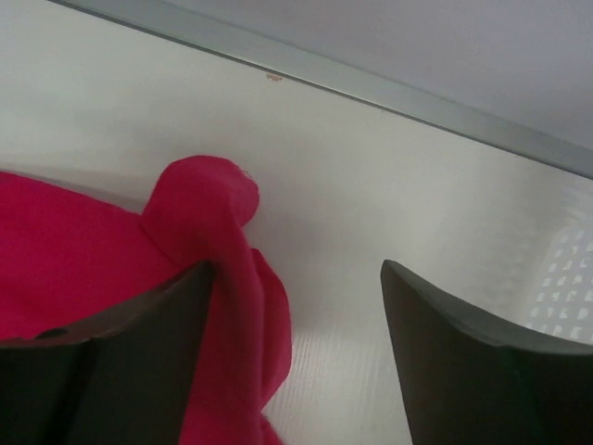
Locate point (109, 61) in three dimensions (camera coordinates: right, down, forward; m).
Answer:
(-0.114, -0.100, 0.216)

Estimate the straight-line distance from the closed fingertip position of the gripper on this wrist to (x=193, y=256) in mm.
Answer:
47

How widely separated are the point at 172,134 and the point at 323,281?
129 millimetres

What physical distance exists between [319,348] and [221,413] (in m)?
0.073

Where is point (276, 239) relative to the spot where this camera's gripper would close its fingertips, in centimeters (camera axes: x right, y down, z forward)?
(-1.2, -1.0, 7.6)

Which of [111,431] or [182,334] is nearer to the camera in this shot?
[111,431]

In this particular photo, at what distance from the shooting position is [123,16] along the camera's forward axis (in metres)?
0.224

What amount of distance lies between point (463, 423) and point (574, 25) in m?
0.212

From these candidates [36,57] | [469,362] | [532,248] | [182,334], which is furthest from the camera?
[532,248]

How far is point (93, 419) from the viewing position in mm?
67

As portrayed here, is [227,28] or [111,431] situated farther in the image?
[227,28]

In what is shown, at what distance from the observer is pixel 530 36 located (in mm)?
198

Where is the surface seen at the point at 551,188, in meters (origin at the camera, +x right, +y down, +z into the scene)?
(0.192, -0.029, 0.271)

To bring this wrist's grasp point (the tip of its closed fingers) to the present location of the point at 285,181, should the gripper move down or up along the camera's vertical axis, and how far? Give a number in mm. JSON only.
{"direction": "up", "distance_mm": 47}

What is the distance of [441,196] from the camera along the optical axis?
9.86 inches

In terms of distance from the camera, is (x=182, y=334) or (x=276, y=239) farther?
(x=276, y=239)

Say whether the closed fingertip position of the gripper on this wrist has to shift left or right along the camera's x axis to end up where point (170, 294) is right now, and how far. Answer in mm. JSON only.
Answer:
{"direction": "left", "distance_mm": 35}

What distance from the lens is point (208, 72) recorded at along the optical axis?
228 millimetres

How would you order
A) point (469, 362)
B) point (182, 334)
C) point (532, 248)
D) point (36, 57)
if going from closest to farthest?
1. point (469, 362)
2. point (182, 334)
3. point (36, 57)
4. point (532, 248)

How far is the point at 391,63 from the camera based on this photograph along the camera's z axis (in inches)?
9.61

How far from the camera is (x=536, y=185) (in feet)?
0.881

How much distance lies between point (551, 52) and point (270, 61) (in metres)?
0.168

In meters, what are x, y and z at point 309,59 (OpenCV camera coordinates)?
(0.008, -0.114, 0.245)

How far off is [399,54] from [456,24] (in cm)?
4.0

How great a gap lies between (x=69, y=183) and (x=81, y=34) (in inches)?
3.58

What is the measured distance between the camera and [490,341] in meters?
0.069

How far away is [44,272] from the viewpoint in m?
0.177
